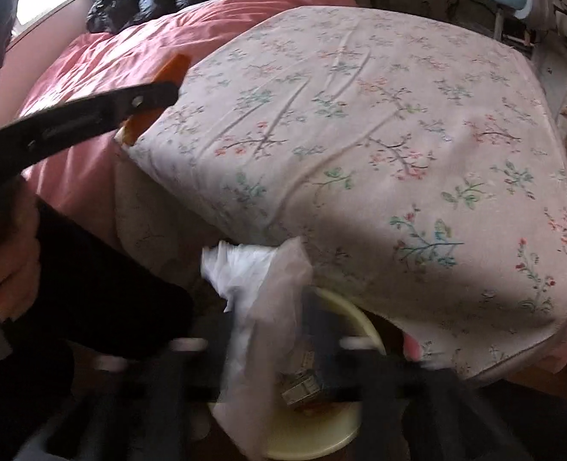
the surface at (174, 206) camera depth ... 365 mm
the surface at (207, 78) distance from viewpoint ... 290 mm
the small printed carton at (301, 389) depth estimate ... 398 mm
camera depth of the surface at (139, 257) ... 339 mm
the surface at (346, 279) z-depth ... 211 mm
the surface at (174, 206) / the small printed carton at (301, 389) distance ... 368 mm
